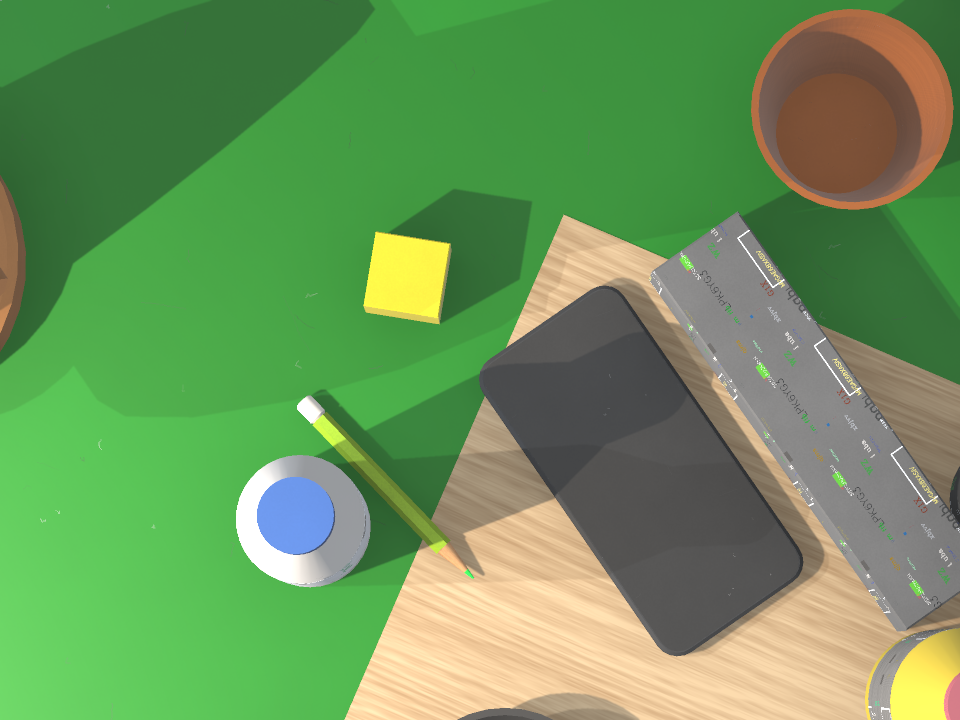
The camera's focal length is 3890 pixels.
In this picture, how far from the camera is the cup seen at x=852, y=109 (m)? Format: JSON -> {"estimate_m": 1.64}
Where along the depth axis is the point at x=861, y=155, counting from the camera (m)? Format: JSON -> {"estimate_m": 1.64}
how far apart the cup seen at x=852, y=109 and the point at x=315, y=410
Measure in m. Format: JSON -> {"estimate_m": 0.26}
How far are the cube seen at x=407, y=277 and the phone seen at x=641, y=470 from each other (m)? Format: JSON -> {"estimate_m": 0.13}
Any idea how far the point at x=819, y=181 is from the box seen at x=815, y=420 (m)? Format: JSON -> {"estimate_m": 0.11}
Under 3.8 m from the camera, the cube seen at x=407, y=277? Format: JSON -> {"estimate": true}
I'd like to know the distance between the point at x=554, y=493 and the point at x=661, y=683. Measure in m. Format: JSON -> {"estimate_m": 0.09}
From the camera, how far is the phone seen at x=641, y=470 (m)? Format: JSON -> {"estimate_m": 1.62}
